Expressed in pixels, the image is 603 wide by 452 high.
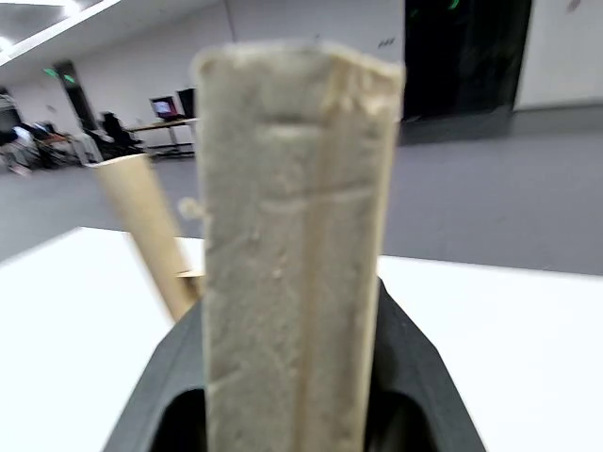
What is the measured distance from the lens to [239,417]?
2.28 inches

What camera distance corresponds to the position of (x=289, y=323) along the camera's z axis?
5.4 cm

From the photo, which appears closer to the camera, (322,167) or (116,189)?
(322,167)

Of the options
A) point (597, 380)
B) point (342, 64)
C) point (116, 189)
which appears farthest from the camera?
point (597, 380)

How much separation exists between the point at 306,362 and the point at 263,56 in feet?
0.177

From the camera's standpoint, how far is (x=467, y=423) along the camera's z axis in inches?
2.14

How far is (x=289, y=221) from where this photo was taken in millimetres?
50

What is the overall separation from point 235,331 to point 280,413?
2.0 centimetres

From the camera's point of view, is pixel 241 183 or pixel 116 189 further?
pixel 116 189

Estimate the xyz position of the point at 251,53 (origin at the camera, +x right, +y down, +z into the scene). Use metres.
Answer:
(-0.008, -0.029, 0.044)

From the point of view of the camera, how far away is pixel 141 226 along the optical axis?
0.626ft

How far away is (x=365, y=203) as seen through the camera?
5.1cm

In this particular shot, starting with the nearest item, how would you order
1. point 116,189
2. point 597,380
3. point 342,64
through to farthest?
1. point 342,64
2. point 116,189
3. point 597,380

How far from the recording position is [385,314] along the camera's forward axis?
0.233ft

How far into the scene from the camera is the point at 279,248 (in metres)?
0.051

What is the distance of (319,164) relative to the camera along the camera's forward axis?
4.8 centimetres

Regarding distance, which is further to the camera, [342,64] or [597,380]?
[597,380]

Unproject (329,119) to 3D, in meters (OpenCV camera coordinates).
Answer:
(0.005, -0.020, 0.047)

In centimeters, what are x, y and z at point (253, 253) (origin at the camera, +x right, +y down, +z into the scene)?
(-0.8, 0.2, 5.1)

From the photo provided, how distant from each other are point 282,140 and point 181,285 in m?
0.195

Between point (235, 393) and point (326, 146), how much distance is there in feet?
0.164

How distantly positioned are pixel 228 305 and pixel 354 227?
0.090 ft
